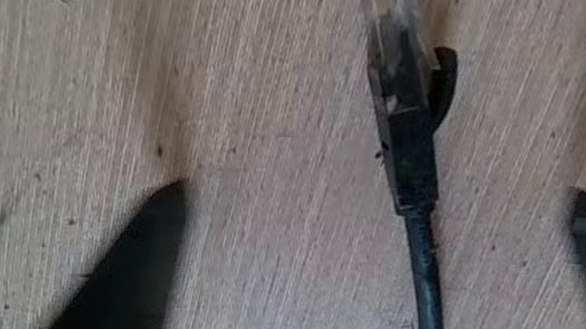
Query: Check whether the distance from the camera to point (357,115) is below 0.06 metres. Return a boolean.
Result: false
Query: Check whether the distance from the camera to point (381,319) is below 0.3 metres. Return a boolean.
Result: true
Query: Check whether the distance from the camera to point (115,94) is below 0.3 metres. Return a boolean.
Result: true
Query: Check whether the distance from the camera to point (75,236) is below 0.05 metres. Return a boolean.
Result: false
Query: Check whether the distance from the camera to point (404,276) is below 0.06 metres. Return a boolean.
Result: false
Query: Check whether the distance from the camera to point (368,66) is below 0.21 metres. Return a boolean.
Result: true
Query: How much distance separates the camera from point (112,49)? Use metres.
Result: roughly 0.111 metres
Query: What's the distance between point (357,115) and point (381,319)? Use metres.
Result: roughly 0.045 metres
